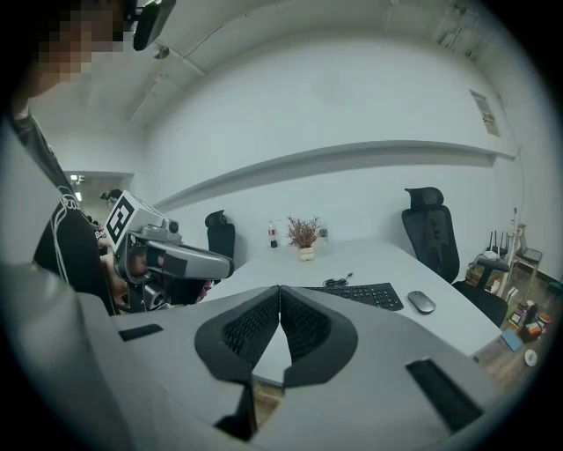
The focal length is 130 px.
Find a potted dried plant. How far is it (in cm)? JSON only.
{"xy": [302, 232], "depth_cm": 76.6}
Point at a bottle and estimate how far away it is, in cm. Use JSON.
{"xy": [273, 233], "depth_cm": 116.3}
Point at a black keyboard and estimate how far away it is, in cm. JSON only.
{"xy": [380, 295], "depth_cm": 33.7}
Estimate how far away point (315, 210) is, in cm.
108.2
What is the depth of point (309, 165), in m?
1.043
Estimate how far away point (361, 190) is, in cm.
95.1
